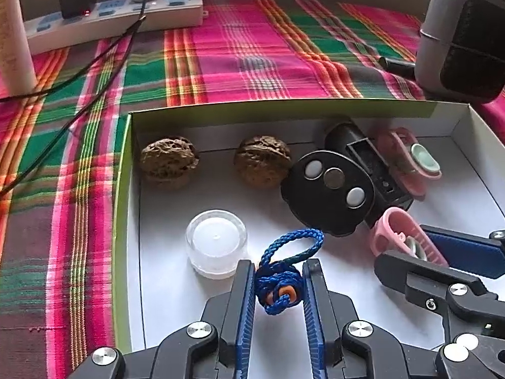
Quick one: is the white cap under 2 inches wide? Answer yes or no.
Yes.
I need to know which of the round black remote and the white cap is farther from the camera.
The round black remote.
